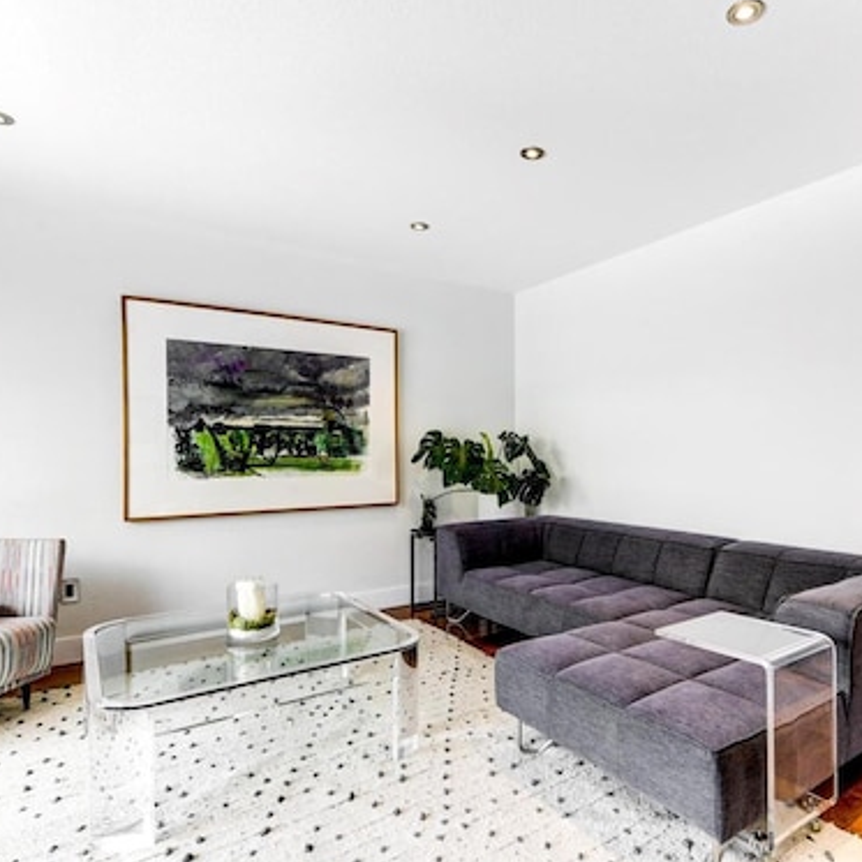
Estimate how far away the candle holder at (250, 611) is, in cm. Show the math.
Edges: (252, 578), (252, 645)
Actual size ≈ 26.6 cm
Apparent size = 645 - 578 = 67 px
Focal length ≈ 630 px
Distance = focal length · actual size / apparent size = 630 · 26.6 / 67 = 250.1 cm
